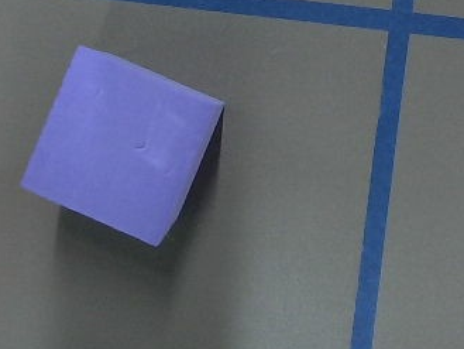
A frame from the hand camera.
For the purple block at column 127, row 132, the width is 62mm.
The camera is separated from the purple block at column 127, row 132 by 257mm.
